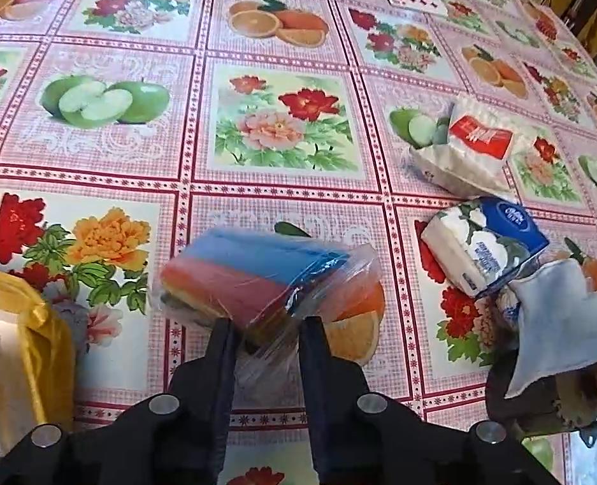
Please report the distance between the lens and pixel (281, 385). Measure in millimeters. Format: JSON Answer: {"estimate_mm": 178}
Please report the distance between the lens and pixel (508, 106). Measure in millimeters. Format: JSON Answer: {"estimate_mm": 339}
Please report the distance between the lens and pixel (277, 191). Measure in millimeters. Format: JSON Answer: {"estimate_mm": 226}
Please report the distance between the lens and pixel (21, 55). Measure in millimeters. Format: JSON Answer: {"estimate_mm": 211}
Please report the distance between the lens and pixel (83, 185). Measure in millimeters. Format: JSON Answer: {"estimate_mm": 193}
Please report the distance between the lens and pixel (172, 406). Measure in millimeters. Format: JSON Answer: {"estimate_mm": 77}
